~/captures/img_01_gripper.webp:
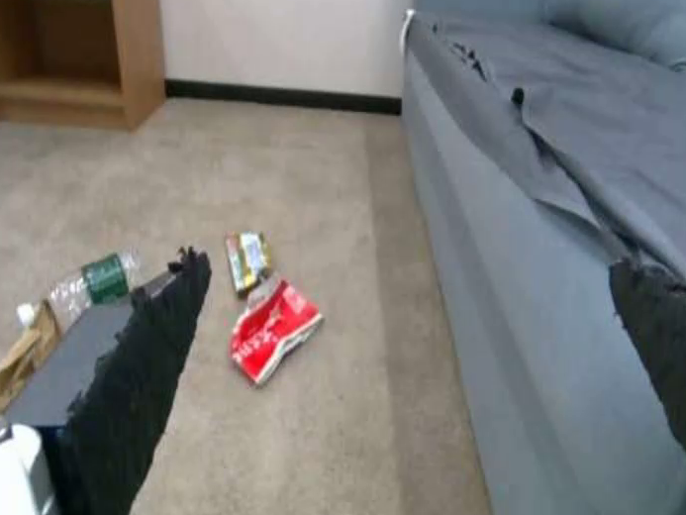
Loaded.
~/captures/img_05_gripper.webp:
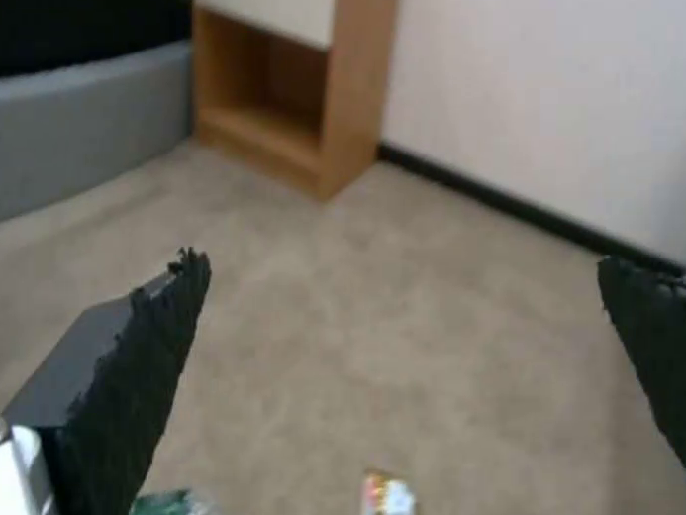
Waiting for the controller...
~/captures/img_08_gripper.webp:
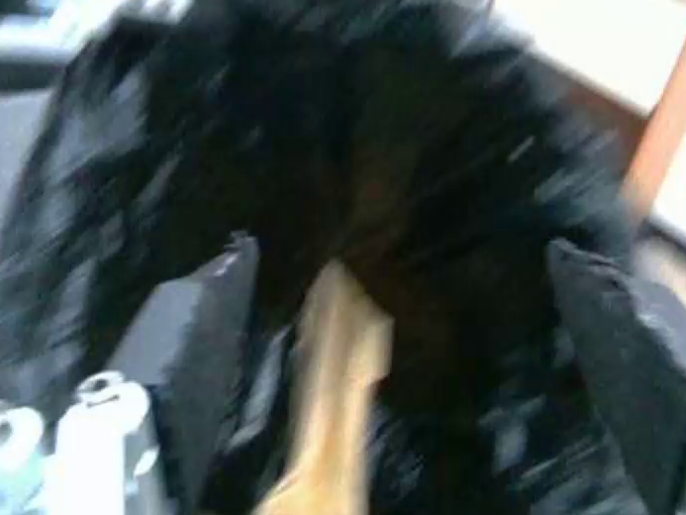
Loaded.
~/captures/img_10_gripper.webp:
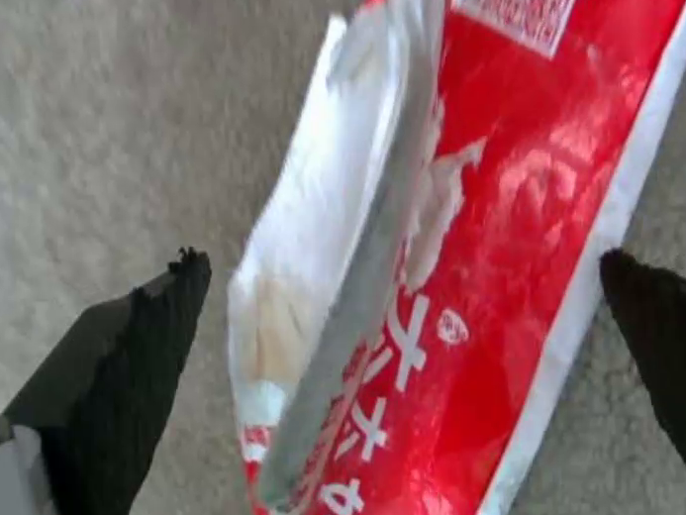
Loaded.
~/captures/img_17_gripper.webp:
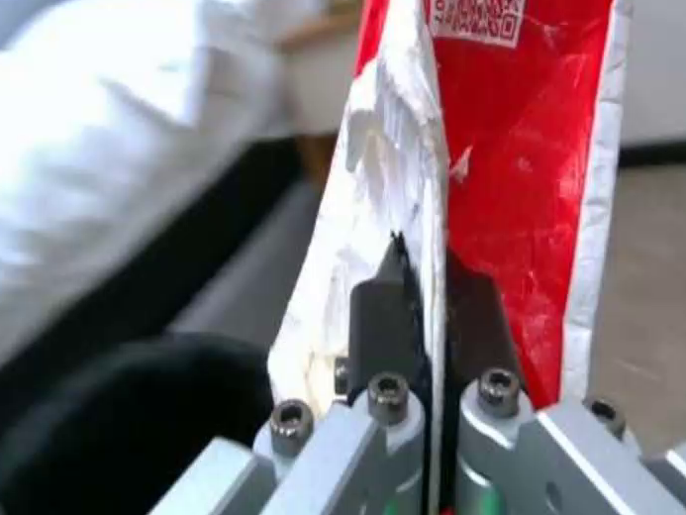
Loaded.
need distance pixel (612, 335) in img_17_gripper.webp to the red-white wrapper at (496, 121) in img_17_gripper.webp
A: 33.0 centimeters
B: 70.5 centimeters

B

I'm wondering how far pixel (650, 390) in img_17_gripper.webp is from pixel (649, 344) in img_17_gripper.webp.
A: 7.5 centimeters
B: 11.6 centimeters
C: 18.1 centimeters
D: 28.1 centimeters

A

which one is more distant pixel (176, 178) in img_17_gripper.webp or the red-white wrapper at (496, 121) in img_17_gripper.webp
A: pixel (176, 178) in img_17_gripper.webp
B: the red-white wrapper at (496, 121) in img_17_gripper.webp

A

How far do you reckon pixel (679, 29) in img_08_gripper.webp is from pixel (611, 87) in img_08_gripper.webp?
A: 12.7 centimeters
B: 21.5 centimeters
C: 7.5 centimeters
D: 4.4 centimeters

A

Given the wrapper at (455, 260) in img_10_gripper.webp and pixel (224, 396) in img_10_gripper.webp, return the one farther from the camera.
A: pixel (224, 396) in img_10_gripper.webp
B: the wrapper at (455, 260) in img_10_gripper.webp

A

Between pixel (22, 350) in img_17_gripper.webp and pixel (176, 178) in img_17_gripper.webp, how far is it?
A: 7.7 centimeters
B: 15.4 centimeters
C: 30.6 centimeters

C

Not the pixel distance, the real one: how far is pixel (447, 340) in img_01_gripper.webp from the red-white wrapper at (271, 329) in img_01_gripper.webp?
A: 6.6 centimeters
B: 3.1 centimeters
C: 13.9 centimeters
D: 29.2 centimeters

D

